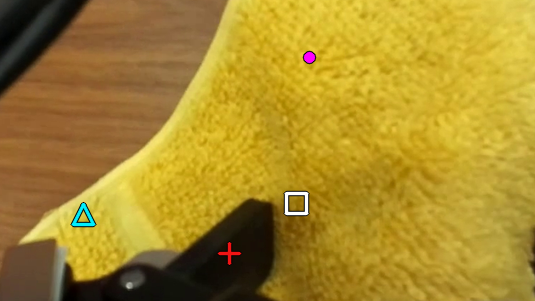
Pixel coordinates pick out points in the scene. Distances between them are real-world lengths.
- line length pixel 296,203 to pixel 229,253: 1.0 inches
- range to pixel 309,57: 5.3 inches
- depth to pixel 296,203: 5.5 inches
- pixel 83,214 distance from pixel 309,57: 3.0 inches
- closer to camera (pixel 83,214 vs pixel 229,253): pixel 229,253
